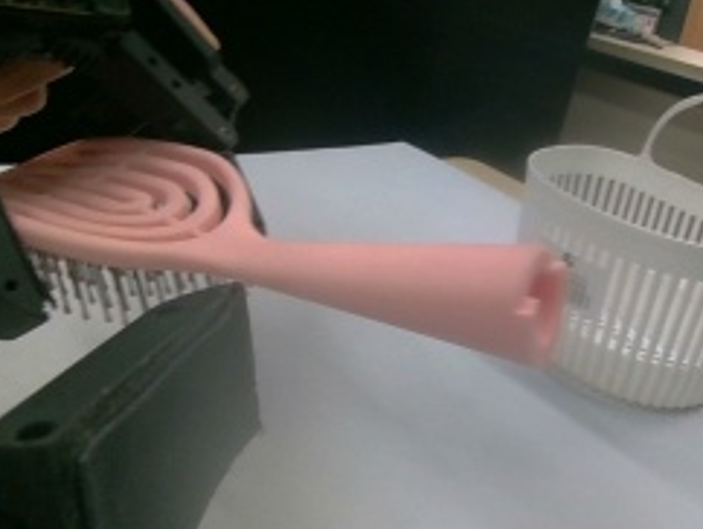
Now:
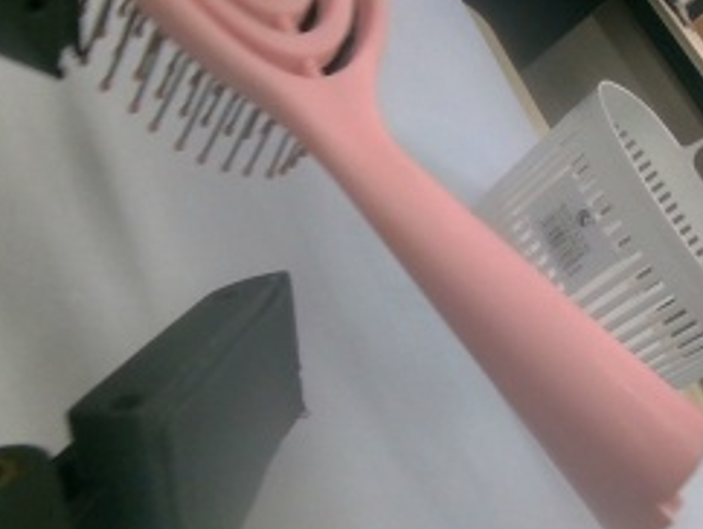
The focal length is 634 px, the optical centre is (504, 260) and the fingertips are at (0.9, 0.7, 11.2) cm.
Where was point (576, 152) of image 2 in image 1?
[537, 214]
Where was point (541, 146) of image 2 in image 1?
[523, 219]
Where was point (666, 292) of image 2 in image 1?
[660, 275]
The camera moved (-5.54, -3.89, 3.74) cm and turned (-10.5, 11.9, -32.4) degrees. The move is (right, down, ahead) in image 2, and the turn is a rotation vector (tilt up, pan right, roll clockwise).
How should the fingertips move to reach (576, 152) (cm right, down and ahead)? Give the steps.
In image 1: (537, 214)
Lens distortion: small
Corrected for the turn = (537, 214) rotated by (10.5, -11.9, 32.4) degrees = (464, 88)
Shift in x = 464 - 576 = -112 px
Pixels from centre = 464 - 504 = -40 px
Depth = (focal length * move right - pixels from centre * move ahead) / shift = (634 * (-5.54) - (-40) * 3.74) / (-112) = (-3512.36 - (-149.6)) / (-112) = -3362.76 / (-112) = 30.0 cm
Right of the camera = (x - centre x) * depth / focal length = (576 - 504) * 30.0 / 634 = 3.4 cm
Down from the camera = (y - centre y) * depth / focal length = (152 - 260) * 30.0 / 634 = -5.1 cm
Offset = (right, down, depth) - fingertips = (3.4, -5.1, 30.0) - (0.9, 0.7, 11.2) = (2.5, -5.8, 18.8) cm
If I closed now, would that point be between the fingertips? no
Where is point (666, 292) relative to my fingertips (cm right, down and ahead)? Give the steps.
In image 1: (660, 275)
Lens distortion: small
Corrected for the turn = (660, 275) rotated by (10.5, -11.9, 32.4) degrees = (532, 209)
Shift in x = 532 - 666 = -134 px
Pixels from centre = 532 - 504 = 28 px
Depth = (focal length * move right - pixels from centre * move ahead) / shift = (634 * (-5.54) - 28 * 3.74) / (-134) = (-3512.36 - 104.72) / (-134) = -3617.08 / (-134) = 27.0 cm
Right of the camera = (x - centre x) * depth / focal length = (666 - 504) * 27.0 / 634 = 6.9 cm
Down from the camera = (y - centre y) * depth / focal length = (292 - 260) * 27.0 / 634 = 1.4 cm
Offset = (right, down, depth) - fingertips = (6.9, 1.4, 27.0) - (0.9, 0.7, 11.2) = (6.0, 0.7, 15.8) cm
If I closed now, would that point be between the fingertips? no
